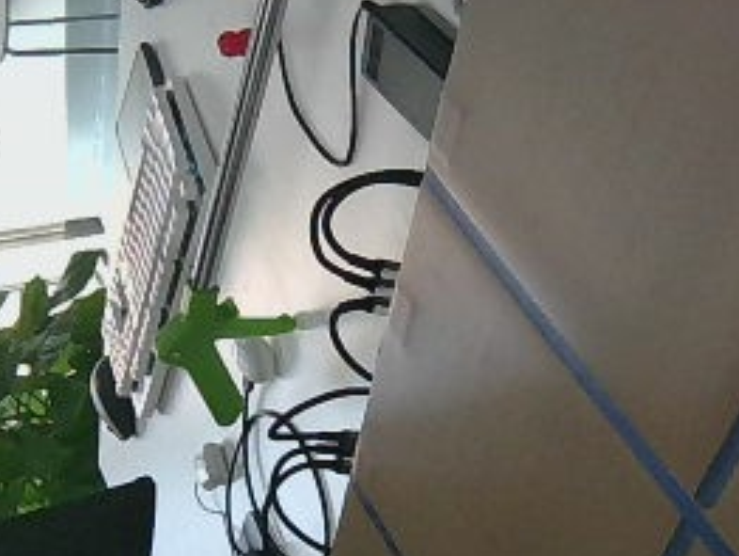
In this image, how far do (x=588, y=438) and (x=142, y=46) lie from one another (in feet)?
2.643

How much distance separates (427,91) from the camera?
29.69 inches

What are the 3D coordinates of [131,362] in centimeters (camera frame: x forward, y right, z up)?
(141.9, -25.9, -9.2)

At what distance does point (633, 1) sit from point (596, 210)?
0.287ft

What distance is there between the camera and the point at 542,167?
1.922 feet

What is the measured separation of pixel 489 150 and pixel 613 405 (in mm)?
135

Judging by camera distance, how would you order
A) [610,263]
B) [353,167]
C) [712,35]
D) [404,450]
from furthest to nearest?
1. [353,167]
2. [404,450]
3. [610,263]
4. [712,35]

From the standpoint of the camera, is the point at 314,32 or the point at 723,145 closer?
the point at 723,145

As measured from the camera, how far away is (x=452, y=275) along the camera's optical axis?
2.198ft

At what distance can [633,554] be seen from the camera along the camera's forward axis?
0.570 m

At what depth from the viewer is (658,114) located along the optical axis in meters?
0.511

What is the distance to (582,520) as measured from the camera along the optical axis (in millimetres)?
601

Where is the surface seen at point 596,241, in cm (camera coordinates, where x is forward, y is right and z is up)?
(55.8, 9.6, 1.5)

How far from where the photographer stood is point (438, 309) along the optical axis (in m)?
0.691

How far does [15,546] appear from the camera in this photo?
0.988m

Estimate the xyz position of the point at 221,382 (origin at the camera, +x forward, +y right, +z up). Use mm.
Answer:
(1062, -120, -85)

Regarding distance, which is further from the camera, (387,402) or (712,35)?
(387,402)

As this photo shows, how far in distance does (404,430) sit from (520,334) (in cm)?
14.8

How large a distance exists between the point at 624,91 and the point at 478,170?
0.395ft

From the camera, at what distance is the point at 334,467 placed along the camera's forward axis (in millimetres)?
927

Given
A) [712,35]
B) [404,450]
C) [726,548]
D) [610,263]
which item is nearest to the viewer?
[712,35]

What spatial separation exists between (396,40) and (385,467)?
0.251 m

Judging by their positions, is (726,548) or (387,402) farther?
(387,402)
